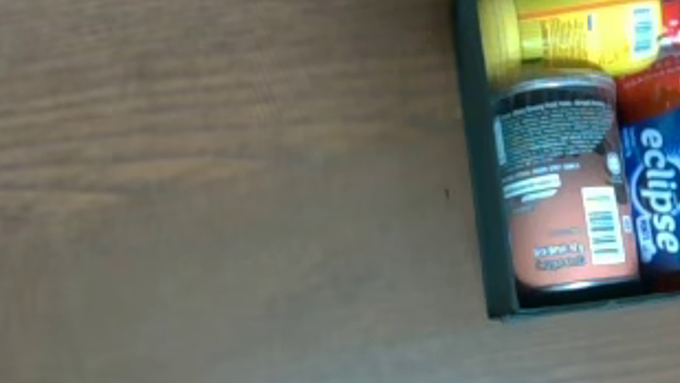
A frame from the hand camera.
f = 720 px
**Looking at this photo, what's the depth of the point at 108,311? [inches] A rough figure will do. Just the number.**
16

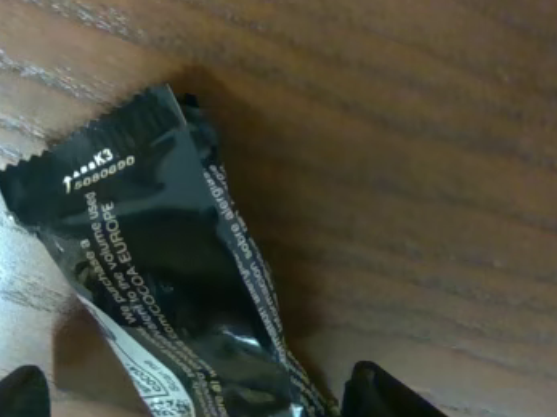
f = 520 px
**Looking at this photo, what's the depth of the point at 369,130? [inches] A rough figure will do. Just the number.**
4

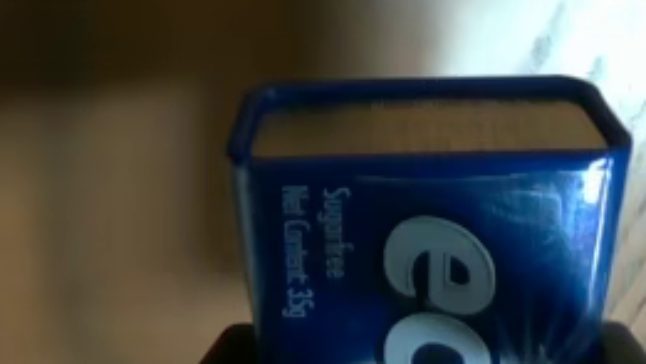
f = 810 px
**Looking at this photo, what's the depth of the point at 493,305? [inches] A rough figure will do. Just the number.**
3

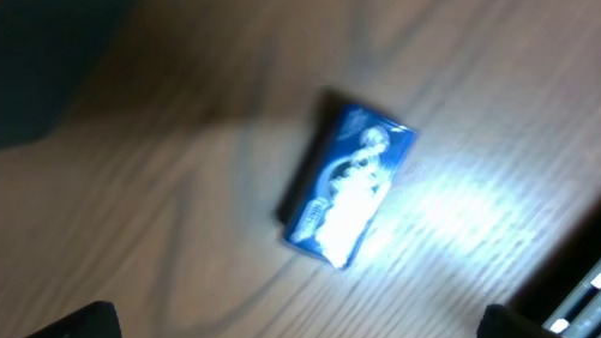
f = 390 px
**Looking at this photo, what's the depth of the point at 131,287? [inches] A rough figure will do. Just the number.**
9

